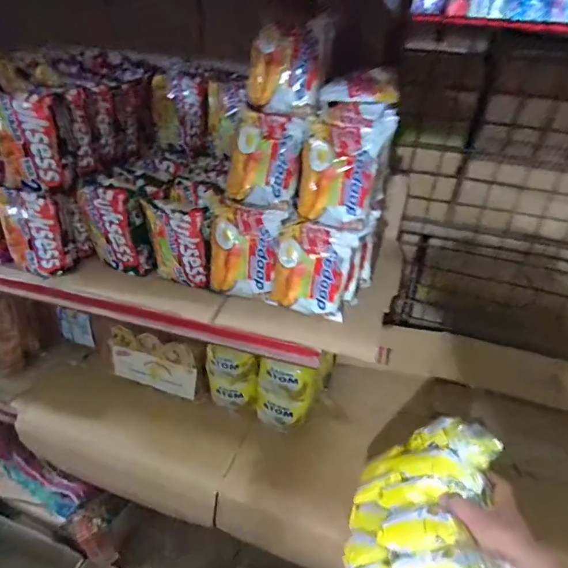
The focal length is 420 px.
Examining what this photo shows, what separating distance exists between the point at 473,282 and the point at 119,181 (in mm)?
716

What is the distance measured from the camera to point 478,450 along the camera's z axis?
566 millimetres

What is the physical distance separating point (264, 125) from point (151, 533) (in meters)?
0.957

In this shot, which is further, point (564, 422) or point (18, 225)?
point (564, 422)

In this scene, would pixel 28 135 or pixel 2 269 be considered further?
pixel 2 269

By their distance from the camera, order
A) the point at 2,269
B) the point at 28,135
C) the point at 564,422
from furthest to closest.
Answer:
the point at 564,422, the point at 2,269, the point at 28,135

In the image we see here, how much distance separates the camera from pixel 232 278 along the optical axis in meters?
0.584

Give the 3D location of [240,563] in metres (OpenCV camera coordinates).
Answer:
(-0.104, 0.669, 1.015)

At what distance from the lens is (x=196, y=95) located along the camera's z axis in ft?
2.240

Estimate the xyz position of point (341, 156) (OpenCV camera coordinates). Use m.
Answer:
(0.072, -0.159, 0.527)

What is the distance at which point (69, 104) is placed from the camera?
553mm

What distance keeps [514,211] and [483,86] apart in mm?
227

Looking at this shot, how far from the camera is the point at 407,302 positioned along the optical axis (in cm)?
102.8

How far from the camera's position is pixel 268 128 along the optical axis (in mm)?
557

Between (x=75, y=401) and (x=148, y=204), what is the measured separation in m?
0.572

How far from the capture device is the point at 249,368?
826 millimetres

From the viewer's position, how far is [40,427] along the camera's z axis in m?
0.890

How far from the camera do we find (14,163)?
1.841 ft

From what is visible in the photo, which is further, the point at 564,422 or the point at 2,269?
the point at 564,422

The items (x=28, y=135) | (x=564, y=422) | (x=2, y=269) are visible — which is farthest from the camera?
(x=564, y=422)

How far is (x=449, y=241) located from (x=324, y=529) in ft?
2.002

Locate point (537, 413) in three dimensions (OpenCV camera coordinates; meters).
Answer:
(0.536, 0.273, 0.894)

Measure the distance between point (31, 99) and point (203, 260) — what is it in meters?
0.287
